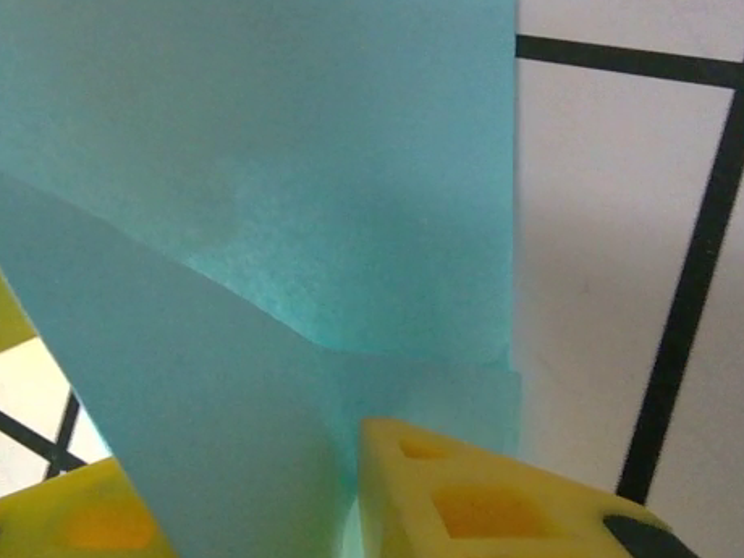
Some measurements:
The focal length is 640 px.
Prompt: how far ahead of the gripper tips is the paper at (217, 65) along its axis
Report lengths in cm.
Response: Approximately 5.5 centimetres.

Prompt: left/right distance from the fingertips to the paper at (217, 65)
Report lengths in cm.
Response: Left by 1.4 centimetres.

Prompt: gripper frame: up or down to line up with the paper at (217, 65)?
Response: Up.

